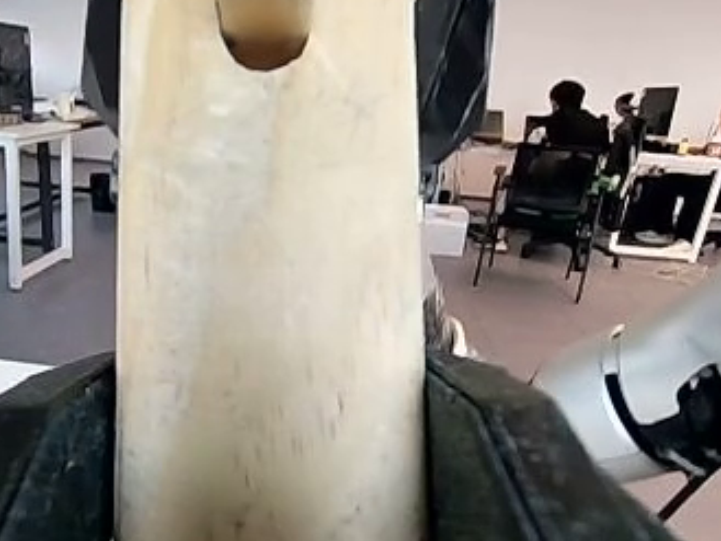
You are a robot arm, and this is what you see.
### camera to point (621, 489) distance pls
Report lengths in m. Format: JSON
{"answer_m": 0.065}

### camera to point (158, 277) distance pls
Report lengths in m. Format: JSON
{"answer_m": 0.075}

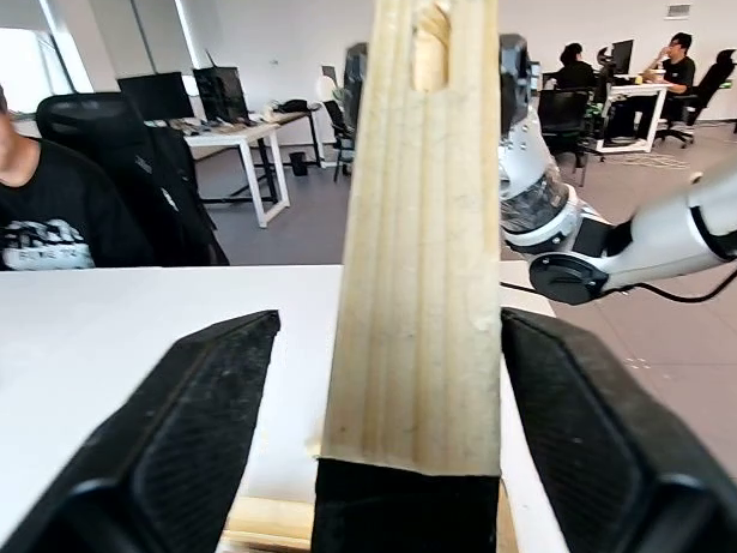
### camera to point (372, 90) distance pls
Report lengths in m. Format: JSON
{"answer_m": 0.118}

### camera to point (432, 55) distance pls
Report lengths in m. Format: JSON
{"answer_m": 0.113}

